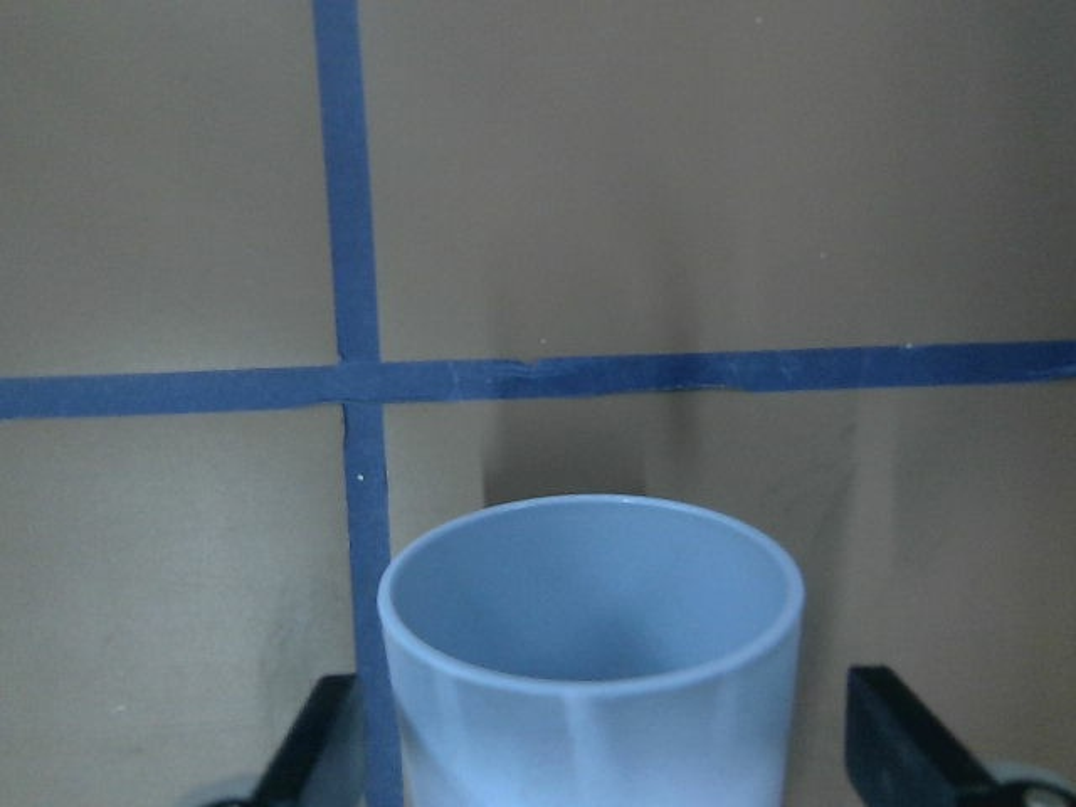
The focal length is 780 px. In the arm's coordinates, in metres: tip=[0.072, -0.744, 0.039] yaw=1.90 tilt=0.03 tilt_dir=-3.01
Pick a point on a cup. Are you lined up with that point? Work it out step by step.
Cup: pixel (592, 648)
Where the gripper would land: (592, 643)
Offset right in the image ≈ 0.001 m
Offset up in the image ≈ -0.001 m
Image right, in the arm's axes = (cos(yaw), sin(yaw)) = (cos(1.90), sin(1.90)) = (-0.323, 0.946)
Image up, in the arm's axes = (-sin(yaw), cos(yaw)) = (-0.946, -0.323)
Move = offset right × image right + offset up × image up = 0.001 × (-0.323, 0.946) + (-0.001) × (-0.946, -0.323) = (0.001, 0.001) m
New position = tip + move = (0.072, -0.744) + (0.001, 0.001) = (0.073, -0.743) m
Distance to move = √(0.001² + 0.001²) = 0.001 m
Lined up (within 0.02 m)? 0.001 < 0.02, so yes
